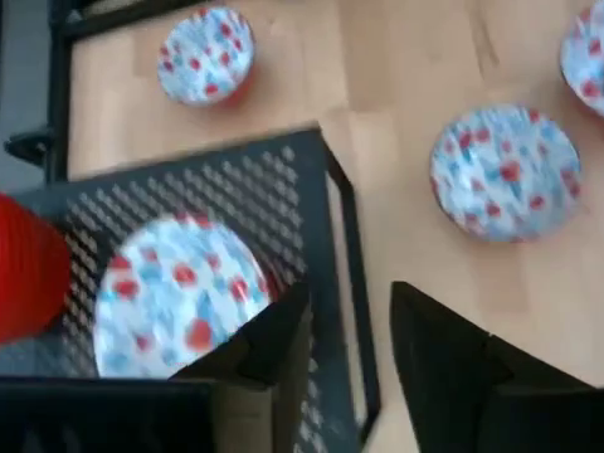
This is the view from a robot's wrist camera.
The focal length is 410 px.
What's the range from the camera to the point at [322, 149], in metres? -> 0.291 metres
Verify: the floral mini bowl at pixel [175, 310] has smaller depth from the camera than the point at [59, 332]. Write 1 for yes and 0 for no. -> 1
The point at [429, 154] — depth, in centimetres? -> 42.4 centimetres
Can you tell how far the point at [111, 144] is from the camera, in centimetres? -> 54.0 centimetres
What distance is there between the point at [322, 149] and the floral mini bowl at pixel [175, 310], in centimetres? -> 14.6 centimetres
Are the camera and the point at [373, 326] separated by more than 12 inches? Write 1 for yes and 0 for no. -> 1
